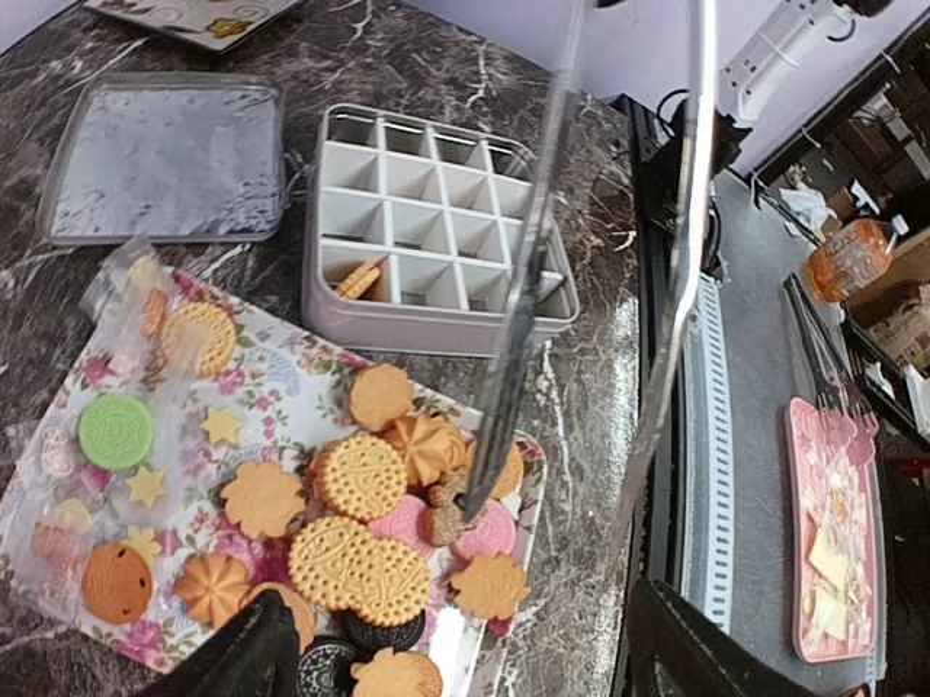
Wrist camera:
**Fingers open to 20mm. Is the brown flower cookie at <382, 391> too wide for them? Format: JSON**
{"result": true}

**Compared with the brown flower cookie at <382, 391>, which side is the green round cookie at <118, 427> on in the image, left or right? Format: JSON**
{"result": "left"}

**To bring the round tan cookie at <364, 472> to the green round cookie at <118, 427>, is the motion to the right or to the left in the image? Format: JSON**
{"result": "left"}

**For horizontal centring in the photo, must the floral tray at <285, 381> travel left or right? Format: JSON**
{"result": "right"}

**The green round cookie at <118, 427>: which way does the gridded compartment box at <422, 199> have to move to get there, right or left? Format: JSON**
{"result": "left"}

